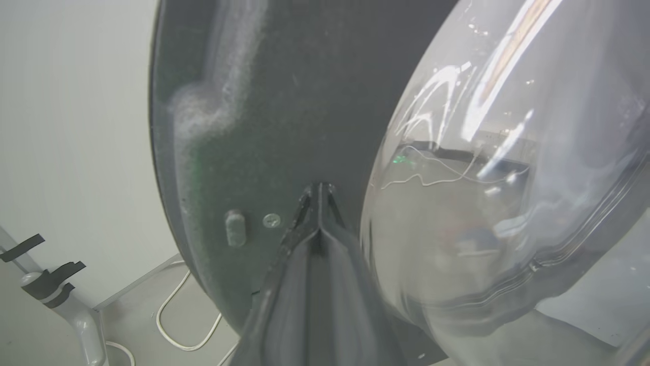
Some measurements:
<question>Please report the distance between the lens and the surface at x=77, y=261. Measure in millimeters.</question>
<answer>623 millimeters, roughly.</answer>
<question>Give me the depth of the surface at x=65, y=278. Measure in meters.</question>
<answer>Roughly 0.610 meters from the viewpoint.</answer>
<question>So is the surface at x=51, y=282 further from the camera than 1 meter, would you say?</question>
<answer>No</answer>
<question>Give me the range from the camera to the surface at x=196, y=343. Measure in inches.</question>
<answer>28.3 inches, roughly.</answer>
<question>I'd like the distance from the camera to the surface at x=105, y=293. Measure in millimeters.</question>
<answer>718 millimeters, roughly.</answer>
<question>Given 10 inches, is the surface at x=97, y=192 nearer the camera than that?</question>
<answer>No</answer>
